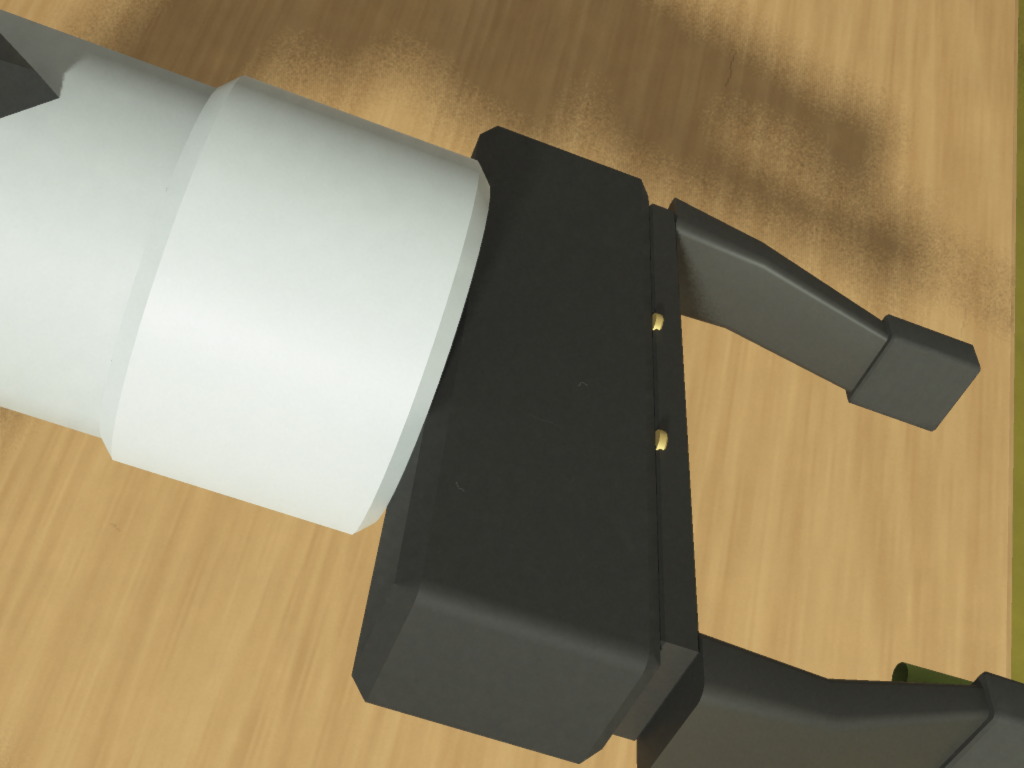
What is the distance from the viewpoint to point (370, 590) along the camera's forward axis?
0.198 m

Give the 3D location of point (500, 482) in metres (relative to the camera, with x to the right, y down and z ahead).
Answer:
(-0.002, 0.014, 0.192)

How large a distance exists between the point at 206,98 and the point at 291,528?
0.237 metres

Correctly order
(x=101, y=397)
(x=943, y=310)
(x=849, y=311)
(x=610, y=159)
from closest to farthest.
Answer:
(x=101, y=397) < (x=849, y=311) < (x=943, y=310) < (x=610, y=159)

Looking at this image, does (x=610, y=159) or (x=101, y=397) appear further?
(x=610, y=159)

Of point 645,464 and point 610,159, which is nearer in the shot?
point 645,464

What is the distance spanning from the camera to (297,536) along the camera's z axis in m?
0.425

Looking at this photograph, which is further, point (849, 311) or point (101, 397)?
point (849, 311)

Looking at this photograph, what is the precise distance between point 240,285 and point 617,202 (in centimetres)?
10.1

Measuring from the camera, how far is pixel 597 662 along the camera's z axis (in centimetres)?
17.7

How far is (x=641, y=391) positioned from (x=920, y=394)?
0.091 metres

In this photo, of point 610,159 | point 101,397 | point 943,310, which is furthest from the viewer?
point 610,159

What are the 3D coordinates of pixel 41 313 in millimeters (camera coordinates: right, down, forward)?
(-69, -10, 194)

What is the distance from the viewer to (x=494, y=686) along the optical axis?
0.181 metres

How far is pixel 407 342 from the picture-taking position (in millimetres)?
197

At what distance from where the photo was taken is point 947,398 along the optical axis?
285 millimetres

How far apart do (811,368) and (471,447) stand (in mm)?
118

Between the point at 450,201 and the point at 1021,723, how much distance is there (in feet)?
0.388

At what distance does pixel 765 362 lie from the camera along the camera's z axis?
1.494ft

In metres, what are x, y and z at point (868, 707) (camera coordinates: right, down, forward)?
(0.052, 0.047, 0.190)

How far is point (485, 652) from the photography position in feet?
0.581

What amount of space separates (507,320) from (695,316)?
0.078 m

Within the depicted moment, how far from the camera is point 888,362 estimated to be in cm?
28.0
